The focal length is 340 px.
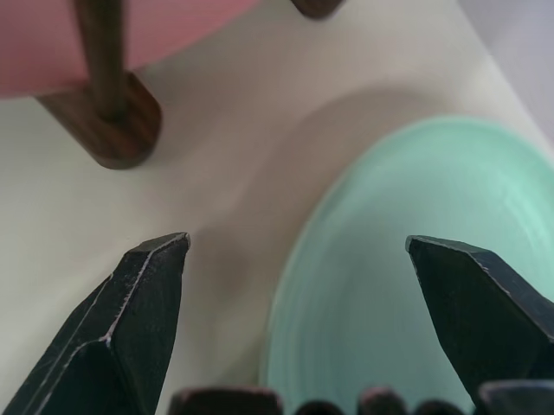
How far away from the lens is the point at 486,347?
7.0 centimetres

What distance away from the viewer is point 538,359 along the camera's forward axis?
0.194 ft

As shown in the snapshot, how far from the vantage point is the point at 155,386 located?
72mm

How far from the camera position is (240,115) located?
0.414 ft

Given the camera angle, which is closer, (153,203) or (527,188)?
(153,203)

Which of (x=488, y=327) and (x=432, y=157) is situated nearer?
(x=488, y=327)

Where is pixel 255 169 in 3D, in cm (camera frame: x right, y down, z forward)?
(-0.6, -1.4, 12.7)

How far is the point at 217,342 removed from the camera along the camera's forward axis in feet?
0.36

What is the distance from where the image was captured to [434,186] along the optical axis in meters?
0.15

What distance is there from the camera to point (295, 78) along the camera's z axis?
0.14 meters

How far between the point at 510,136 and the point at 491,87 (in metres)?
0.05

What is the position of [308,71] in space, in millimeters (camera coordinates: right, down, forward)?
(15, -57, 143)

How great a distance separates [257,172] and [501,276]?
8.3cm

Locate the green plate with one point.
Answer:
[415, 286]

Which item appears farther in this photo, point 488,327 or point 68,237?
point 68,237

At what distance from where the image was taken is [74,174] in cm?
10.6

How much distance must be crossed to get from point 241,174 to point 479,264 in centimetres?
8.0
